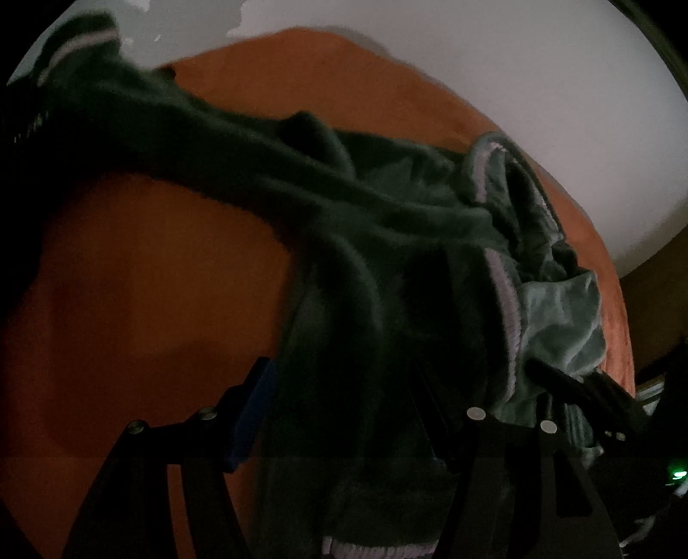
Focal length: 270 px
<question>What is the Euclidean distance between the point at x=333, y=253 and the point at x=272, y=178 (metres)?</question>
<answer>0.09 m.</answer>
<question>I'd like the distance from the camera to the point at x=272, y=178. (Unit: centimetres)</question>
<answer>20 cm.</answer>
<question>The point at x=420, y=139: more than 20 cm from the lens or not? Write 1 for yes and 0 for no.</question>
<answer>1</answer>
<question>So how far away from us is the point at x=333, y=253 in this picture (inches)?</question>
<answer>8 in.</answer>
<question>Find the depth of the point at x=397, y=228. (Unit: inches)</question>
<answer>9 in.</answer>
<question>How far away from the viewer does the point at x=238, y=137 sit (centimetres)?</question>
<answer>19 cm.</answer>
